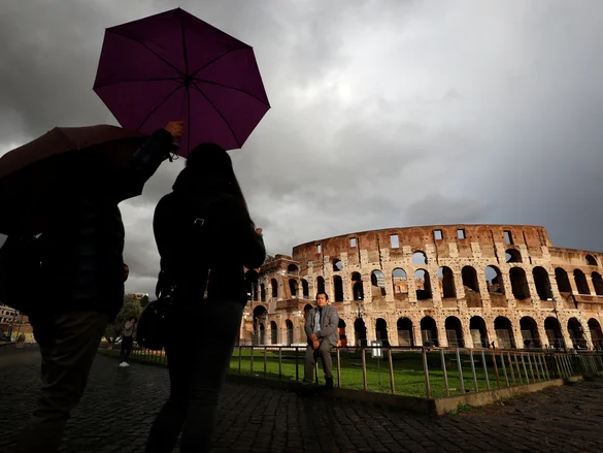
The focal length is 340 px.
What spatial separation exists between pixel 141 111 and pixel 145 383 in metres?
6.23

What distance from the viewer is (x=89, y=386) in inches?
254

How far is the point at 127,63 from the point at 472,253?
3238cm

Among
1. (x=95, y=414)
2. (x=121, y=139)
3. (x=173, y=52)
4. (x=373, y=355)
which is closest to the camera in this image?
(x=121, y=139)

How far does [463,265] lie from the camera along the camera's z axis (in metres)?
30.2

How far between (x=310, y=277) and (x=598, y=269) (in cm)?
2627

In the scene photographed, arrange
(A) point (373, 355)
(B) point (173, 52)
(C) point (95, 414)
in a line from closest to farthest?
(B) point (173, 52) → (C) point (95, 414) → (A) point (373, 355)

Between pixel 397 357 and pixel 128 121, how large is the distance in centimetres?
1764

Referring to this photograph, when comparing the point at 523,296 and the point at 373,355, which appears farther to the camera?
the point at 523,296

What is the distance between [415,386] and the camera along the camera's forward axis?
6.63m

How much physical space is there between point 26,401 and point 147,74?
15.2 feet

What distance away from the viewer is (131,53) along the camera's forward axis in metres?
2.77

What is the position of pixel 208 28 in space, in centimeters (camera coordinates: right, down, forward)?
(-76, -162, 278)

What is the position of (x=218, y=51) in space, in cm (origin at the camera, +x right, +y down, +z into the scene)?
(-70, -147, 285)

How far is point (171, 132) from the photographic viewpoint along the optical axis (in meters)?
1.89

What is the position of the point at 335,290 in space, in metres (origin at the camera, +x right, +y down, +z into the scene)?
(3.41, 6.44, 34.23)

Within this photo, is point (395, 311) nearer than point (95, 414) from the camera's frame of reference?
No

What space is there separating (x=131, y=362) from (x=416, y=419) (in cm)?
1289

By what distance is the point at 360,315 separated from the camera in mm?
30664

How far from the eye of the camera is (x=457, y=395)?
457 cm

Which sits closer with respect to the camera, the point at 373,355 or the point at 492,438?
the point at 492,438

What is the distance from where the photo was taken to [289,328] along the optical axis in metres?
30.8

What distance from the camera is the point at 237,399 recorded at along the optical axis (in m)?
5.27
